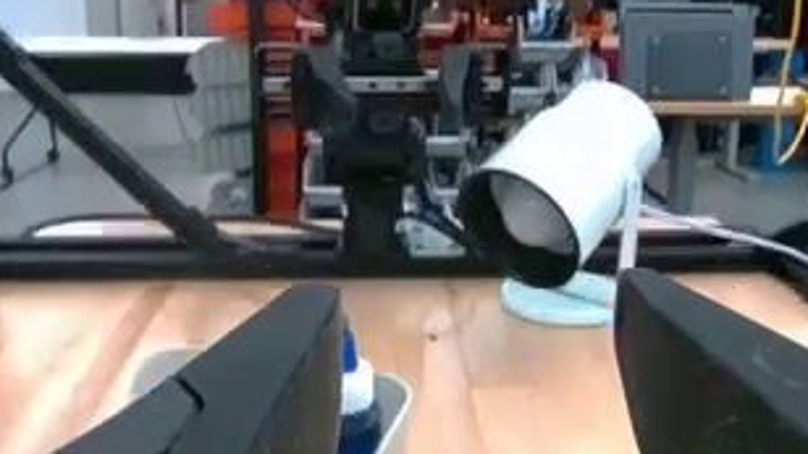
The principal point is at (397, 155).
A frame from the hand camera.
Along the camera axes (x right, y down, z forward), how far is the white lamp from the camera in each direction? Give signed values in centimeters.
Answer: (9.8, 2.5, 56.3)
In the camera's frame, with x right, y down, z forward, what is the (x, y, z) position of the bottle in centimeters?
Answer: (-1.5, 10.9, 33.9)
